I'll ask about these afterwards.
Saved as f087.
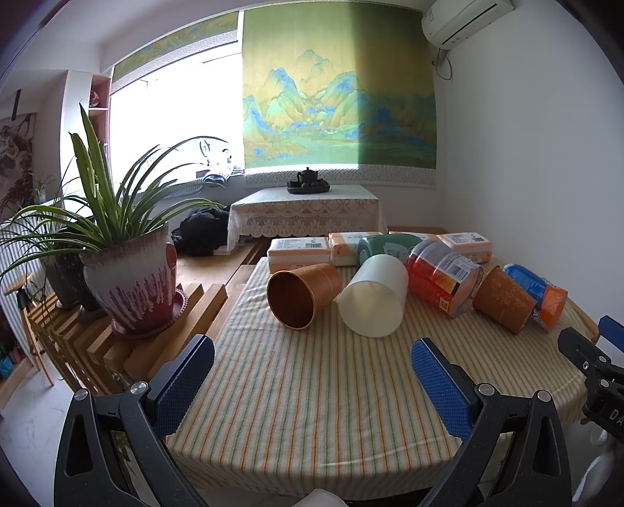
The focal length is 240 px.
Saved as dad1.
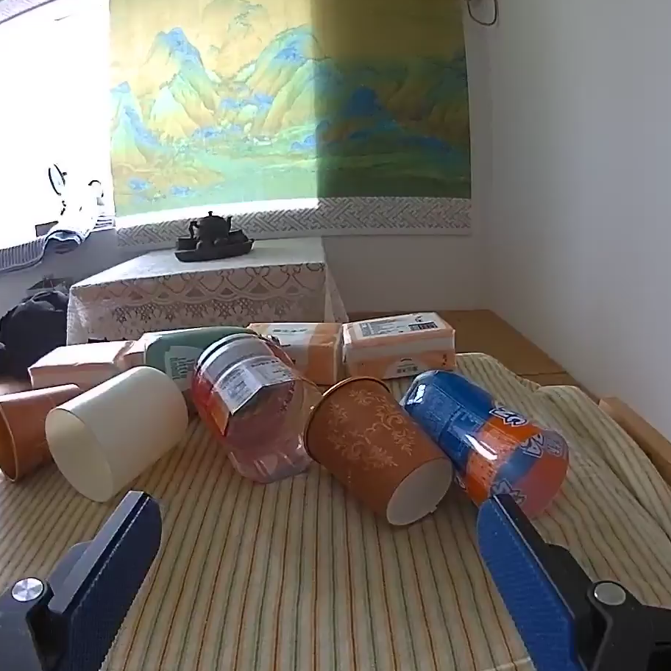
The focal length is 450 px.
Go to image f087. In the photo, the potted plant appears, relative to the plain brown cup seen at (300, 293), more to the left.
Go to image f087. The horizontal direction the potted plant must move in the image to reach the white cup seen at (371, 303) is right.
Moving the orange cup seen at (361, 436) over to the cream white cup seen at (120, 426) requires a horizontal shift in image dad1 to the left.
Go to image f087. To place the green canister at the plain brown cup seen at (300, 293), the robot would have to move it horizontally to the left in the image.
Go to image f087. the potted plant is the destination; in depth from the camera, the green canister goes closer
